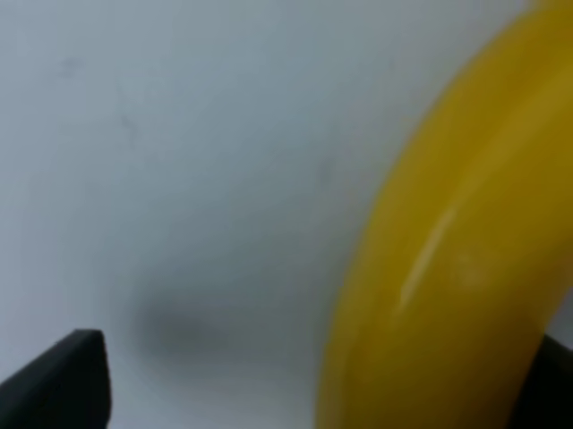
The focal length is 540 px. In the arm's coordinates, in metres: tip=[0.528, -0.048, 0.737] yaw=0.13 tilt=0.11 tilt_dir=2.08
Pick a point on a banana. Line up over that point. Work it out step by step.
Banana: pixel (460, 276)
Where the gripper would land: (305, 328)
Error right in the picture ≈ 0.028 m
Error up in the picture ≈ 0.025 m
Picture right, in the arm's axes = (cos(yaw), sin(yaw)) = (cos(0.13), sin(0.13)) = (0.992, 0.130)
Picture up, in the arm's axes = (-sin(yaw), cos(yaw)) = (-0.130, 0.992)
Move = error right × picture right + error up × picture up = 0.028 × (0.992, 0.130) + 0.025 × (-0.130, 0.992) = (0.025, 0.028) m
Goal = tip + move = (0.528, -0.048) + (0.025, 0.028) = (0.553, -0.020) m
Length of the move = √(0.025² + 0.028²) = 0.038 m
Already lined up (within 0.02 m)? 0.038 ≥ 0.02, so no
